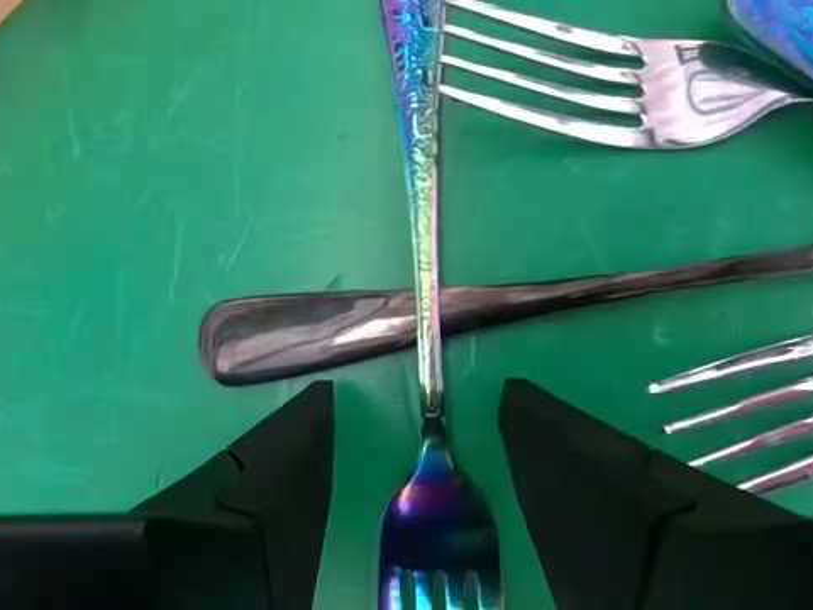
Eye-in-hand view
Per the end effector's camera, does it need to go up or down to point at the blue fork seen at (x=419, y=255)?
Up.
In gripper-forward terms, how far away is the blue fork seen at (x=419, y=255) from the tips?
About 0.009m.
